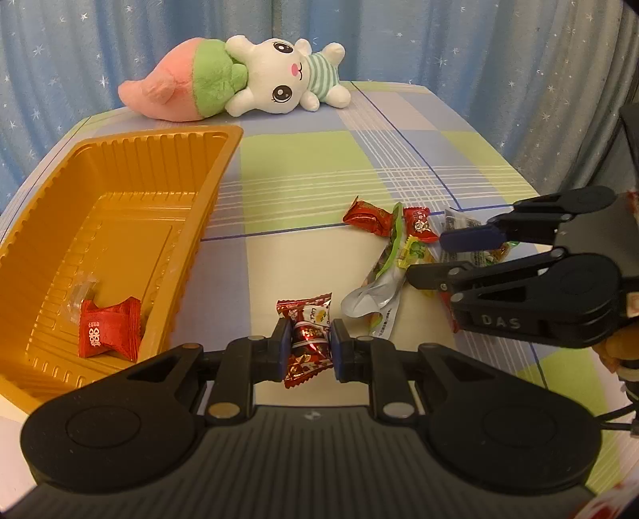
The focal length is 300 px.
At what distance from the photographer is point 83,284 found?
0.200m

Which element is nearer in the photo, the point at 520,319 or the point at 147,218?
the point at 520,319

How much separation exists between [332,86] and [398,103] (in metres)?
0.130

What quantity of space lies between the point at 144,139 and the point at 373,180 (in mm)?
243

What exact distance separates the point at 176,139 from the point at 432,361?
10.86 inches

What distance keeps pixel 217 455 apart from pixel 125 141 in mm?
308

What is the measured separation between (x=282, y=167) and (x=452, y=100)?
0.659 m

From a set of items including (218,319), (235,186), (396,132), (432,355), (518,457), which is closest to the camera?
(518,457)

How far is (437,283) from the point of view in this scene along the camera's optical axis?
17.7 cm

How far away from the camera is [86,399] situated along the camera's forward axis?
0.051 metres

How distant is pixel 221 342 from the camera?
0.194 metres

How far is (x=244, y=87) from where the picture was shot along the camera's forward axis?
1.237 ft

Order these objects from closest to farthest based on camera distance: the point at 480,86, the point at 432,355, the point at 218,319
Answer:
the point at 432,355, the point at 218,319, the point at 480,86

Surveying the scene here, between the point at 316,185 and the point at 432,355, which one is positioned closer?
the point at 432,355

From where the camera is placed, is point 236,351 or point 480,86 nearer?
point 236,351

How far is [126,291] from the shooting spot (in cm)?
21.3

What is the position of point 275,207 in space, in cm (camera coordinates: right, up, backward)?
(-3.4, 4.3, -27.9)

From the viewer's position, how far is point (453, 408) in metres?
0.057

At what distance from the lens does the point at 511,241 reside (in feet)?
0.580

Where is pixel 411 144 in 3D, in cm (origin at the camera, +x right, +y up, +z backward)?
(13.4, 14.6, -36.4)

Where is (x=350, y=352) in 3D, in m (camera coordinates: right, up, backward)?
(0.015, -0.038, -0.110)

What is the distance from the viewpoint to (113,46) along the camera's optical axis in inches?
16.41

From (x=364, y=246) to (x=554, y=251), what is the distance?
0.158 m
